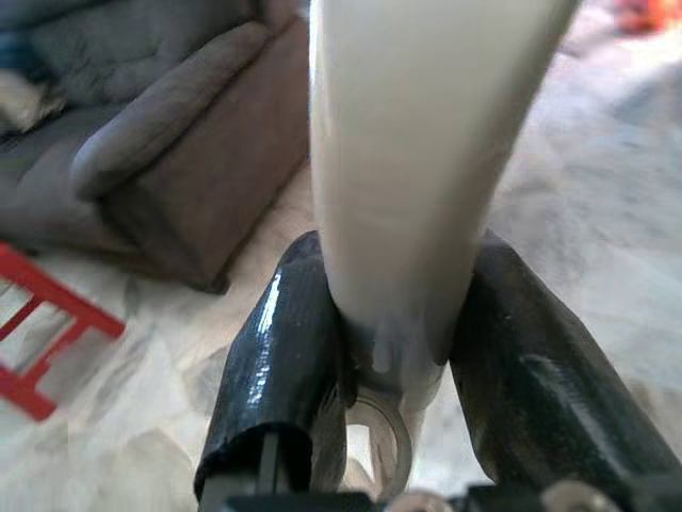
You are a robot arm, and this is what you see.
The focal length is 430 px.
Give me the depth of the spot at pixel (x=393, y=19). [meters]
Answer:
That's 0.071m.
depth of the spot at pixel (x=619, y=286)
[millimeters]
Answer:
Roughly 927mm from the viewpoint.
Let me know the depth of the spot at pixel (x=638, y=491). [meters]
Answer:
That's 0.070m.
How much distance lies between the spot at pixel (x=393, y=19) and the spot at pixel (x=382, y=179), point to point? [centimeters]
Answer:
Somewhere around 2.8cm.
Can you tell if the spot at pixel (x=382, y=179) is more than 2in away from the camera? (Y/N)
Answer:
Y
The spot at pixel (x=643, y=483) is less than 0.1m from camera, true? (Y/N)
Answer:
Y
